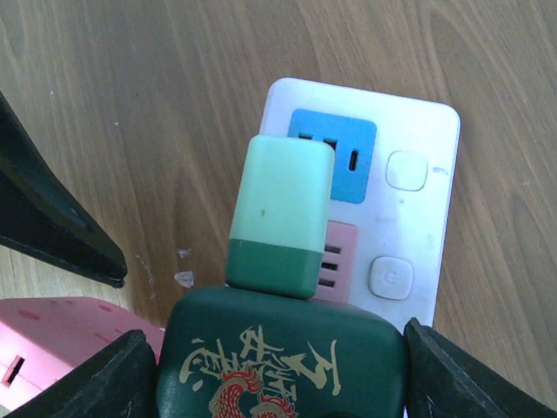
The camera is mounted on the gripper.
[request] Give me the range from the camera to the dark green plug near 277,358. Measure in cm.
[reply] 8.5 centimetres from the camera.
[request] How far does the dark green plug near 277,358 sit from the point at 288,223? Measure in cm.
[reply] They're about 3.6 centimetres apart.
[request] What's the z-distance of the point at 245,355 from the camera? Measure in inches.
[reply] 3.4 inches.
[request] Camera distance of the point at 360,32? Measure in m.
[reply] I'd estimate 0.195 metres.
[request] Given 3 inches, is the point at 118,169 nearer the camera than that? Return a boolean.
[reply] False
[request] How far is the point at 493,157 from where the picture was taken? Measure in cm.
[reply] The depth is 18.2 centimetres.
